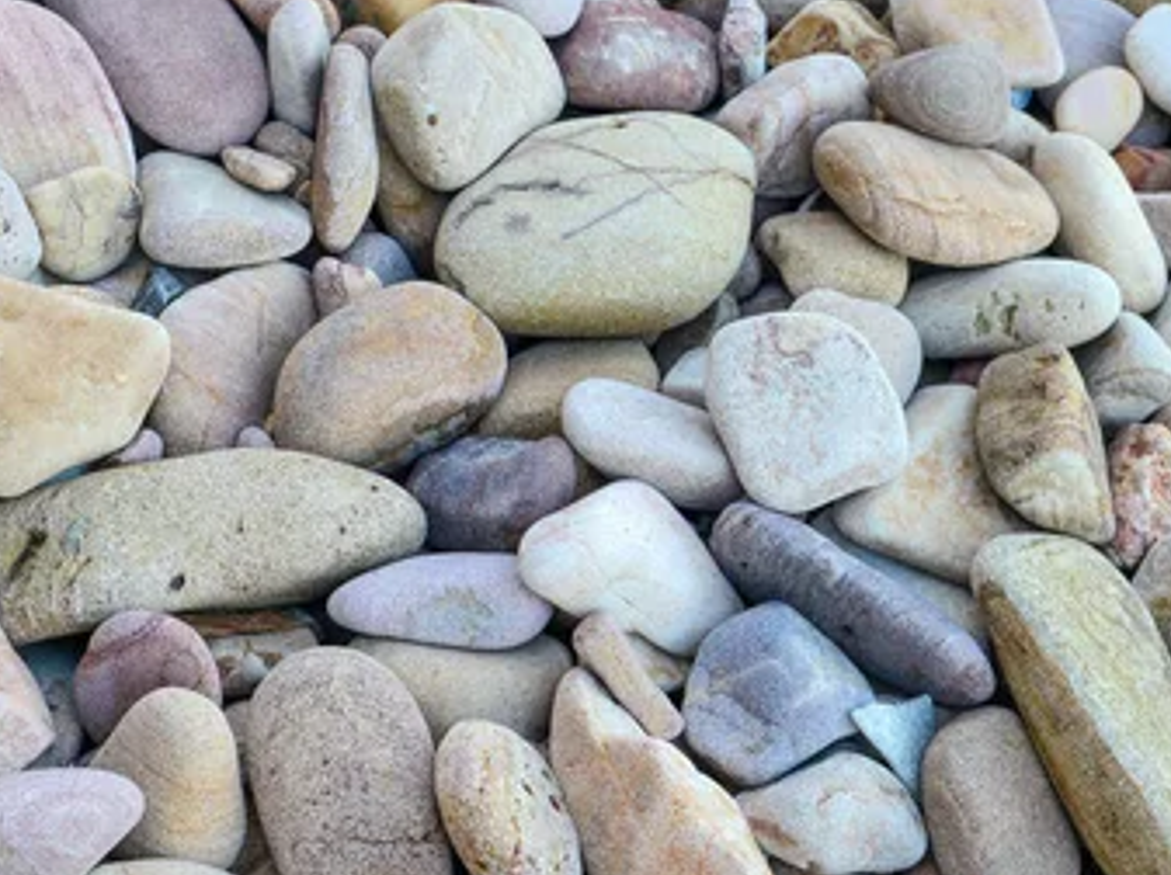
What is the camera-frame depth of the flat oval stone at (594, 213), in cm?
55.4
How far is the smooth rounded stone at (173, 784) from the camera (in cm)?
45.0
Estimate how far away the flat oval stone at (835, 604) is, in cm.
49.1
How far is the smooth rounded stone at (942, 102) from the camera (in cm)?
58.2
